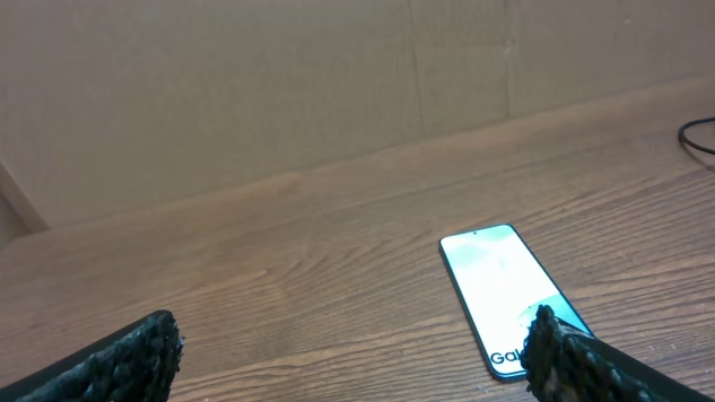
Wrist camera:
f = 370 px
At what distance from the camera does the brown cardboard wall at pixel x=334, y=76 appear, in inches? Number only.

22.3

What distance separates the point at x=285, y=334 from the camera, in inches? Number only.

12.6

Please report the distance between the lens and the point at x=229, y=229. I need it in inches. Number only.

19.7

what is distance of the point at x=296, y=338 to the camera
I need it in inches. Number only.

12.3

What's the distance from my viewpoint to the point at x=550, y=215, in inches? Number only.

15.1

